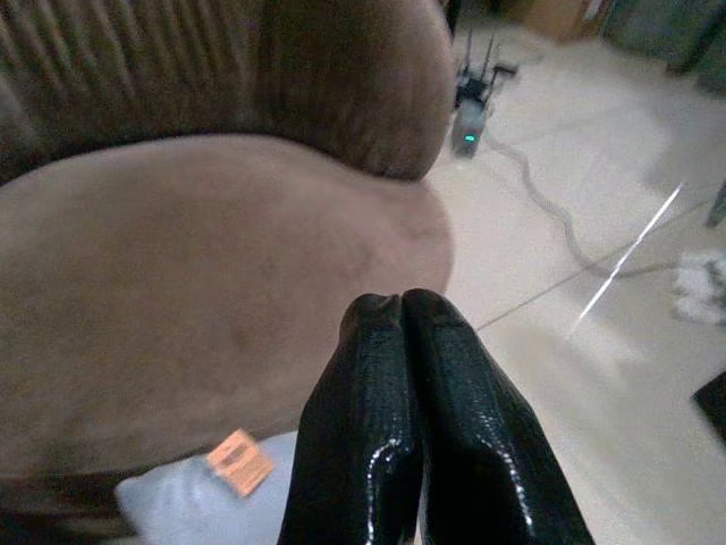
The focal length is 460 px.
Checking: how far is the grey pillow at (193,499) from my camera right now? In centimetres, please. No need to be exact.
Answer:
40 cm
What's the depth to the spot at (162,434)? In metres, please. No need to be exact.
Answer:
0.44 m
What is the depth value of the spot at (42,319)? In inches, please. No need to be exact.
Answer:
18 in
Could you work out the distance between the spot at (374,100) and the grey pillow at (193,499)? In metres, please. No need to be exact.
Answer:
0.55 m
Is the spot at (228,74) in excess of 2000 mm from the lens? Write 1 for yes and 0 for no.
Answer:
0
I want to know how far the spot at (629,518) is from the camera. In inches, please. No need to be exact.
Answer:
31 in
